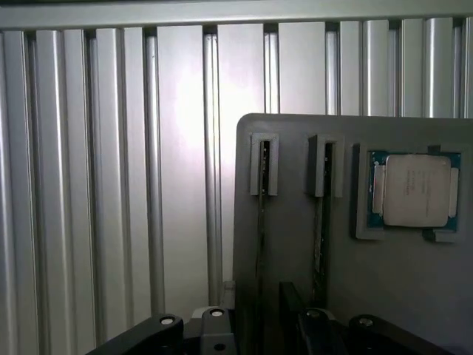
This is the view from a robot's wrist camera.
Looking at the processor at [413, 188] and the slatted table at [110, 186], the one further back is the slatted table.
A gripper closing on the processor at [413, 188] needs an opening of about 5.1 cm.
